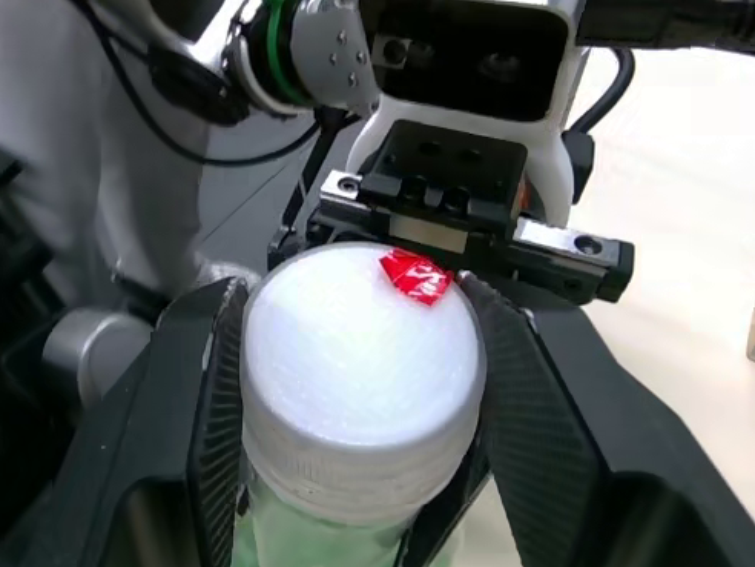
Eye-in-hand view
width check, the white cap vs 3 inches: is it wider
No
